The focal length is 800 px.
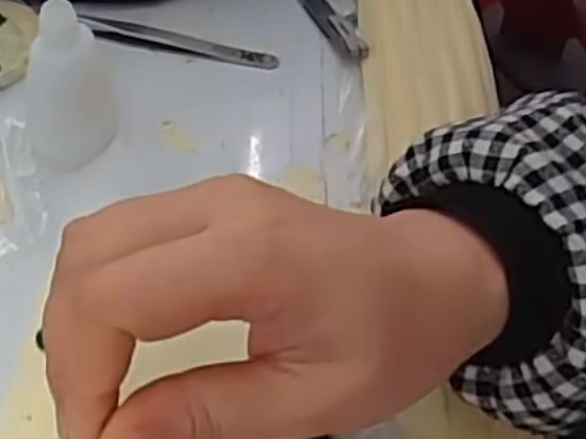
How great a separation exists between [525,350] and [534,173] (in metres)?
0.056

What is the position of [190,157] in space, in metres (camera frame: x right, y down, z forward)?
(-0.048, -0.029, 0.375)

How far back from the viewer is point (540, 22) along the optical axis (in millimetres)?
1606

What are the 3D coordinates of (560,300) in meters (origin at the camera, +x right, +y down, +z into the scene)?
(0.079, 0.023, 0.268)

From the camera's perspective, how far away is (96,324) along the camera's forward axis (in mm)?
187

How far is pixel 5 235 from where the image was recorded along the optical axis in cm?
33.3

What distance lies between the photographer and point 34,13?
415 millimetres

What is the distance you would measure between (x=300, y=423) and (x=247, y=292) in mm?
40

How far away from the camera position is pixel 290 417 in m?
0.212

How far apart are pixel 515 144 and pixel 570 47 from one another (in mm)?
1452

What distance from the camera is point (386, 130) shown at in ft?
1.260

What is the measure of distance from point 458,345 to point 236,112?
0.190m

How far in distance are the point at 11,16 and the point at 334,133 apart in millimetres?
190

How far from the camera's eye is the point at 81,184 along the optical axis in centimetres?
35.4

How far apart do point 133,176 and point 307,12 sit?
5.77 inches

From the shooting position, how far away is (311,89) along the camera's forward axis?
406mm

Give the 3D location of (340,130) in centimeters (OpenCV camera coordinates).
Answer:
(2.1, -4.3, 39.0)

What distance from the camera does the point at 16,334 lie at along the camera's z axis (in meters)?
0.308
